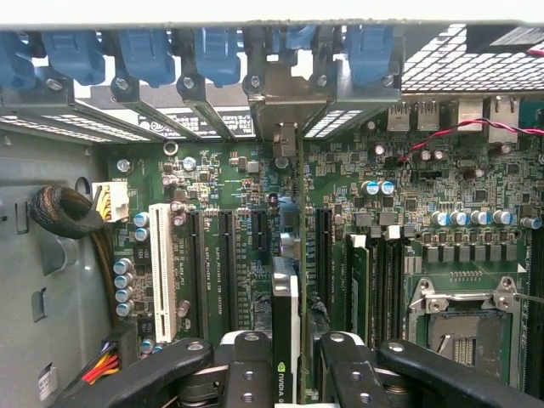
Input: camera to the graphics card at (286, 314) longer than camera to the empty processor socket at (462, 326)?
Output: no
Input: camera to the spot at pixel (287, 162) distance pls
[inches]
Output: roughly 8.3 in
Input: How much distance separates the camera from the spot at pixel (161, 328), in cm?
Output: roughly 20.8 cm
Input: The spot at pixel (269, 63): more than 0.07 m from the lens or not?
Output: yes
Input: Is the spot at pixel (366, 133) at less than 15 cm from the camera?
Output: no
